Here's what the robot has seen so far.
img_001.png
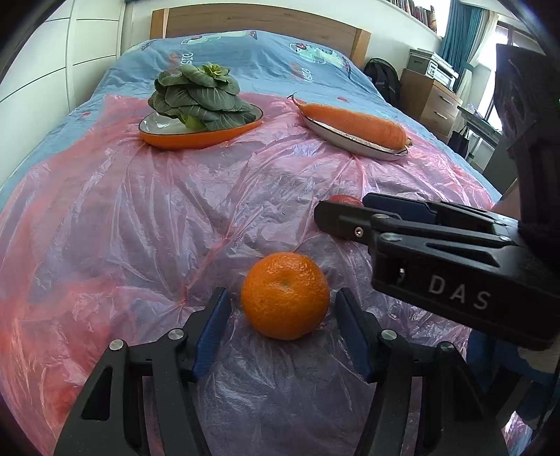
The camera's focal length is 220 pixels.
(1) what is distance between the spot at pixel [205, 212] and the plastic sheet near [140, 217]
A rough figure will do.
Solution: about 2in
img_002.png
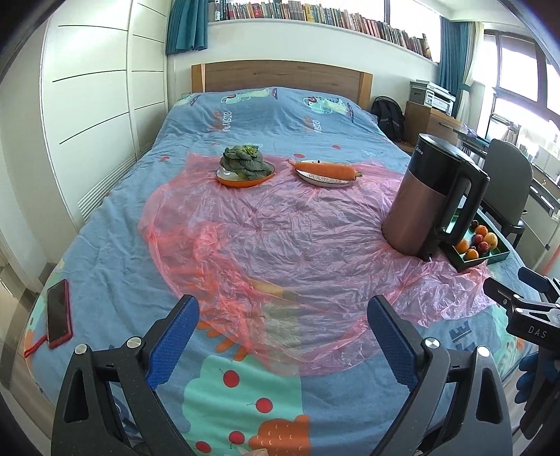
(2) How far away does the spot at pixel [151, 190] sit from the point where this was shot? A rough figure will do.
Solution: about 21in
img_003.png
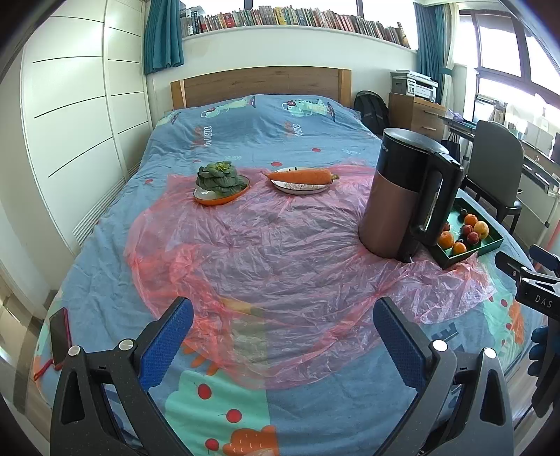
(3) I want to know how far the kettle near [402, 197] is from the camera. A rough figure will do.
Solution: about 13in
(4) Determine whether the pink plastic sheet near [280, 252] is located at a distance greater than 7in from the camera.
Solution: yes
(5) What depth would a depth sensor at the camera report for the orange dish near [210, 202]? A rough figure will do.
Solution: about 22in
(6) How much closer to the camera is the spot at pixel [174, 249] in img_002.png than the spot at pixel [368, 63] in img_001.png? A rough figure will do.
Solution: 32in
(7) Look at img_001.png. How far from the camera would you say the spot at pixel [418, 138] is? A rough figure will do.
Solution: about 16in
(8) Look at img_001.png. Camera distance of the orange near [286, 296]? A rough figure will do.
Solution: about 4in
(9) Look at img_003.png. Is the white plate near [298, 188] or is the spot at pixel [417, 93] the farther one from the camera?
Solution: the spot at pixel [417, 93]
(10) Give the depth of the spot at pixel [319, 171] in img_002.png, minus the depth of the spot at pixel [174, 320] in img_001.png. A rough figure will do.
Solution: 20in
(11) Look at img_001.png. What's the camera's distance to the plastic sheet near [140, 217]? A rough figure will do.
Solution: about 5in
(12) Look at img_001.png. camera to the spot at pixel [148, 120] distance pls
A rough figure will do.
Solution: about 9in
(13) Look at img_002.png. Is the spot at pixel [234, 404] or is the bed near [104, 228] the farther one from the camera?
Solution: the bed near [104, 228]
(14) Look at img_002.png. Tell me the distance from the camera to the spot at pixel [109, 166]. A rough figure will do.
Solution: about 34in
